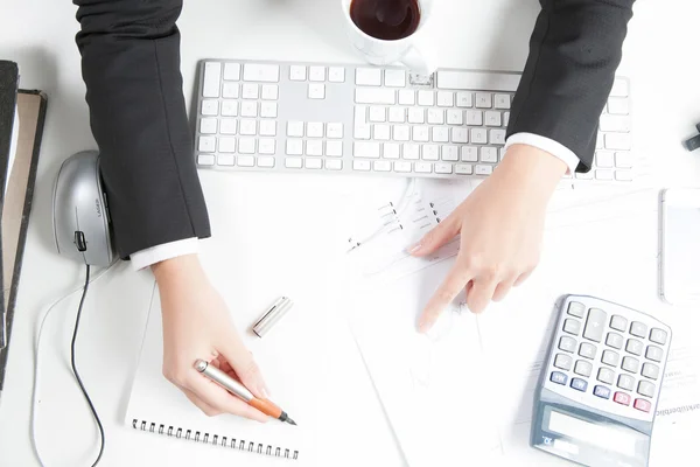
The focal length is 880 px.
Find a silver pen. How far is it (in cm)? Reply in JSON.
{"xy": [242, 391], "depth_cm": 83.5}
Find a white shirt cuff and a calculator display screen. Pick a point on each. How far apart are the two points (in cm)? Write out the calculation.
White shirt cuff: at (546, 147), depth: about 87.4 cm
Calculator display screen: at (594, 433), depth: about 86.4 cm
Gap in the image plane: about 28.5 cm
Depth gap = 87.4 - 86.4 = 1.0 cm
Straight-line distance = sqrt(gap in the image plane^2 + depth gap^2) = sqrt(28.5^2 + 1.0^2) = 28.5 cm
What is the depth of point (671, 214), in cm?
92.6
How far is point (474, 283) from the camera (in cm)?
88.0
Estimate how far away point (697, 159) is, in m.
0.937
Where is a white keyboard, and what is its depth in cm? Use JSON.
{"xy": [373, 119], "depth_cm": 91.7}
